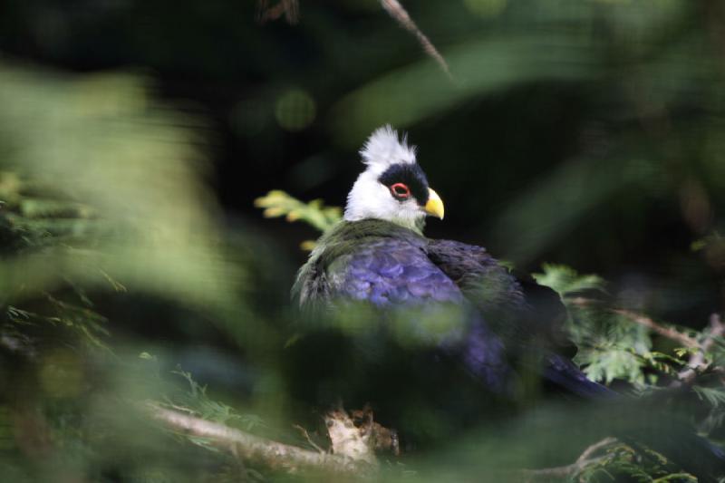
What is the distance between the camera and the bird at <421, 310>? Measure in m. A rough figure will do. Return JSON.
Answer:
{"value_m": 0.84}
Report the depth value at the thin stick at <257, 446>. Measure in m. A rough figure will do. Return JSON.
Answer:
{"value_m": 0.75}
